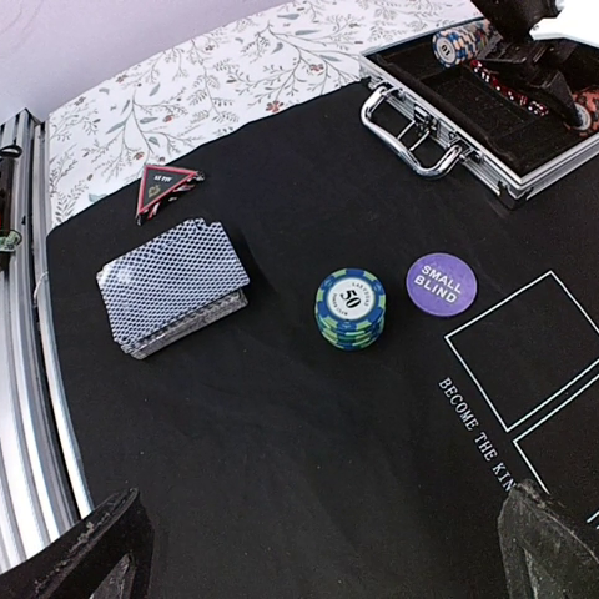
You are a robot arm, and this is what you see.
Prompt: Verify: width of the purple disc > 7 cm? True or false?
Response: false

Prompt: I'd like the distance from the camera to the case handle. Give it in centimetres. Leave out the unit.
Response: 33.5

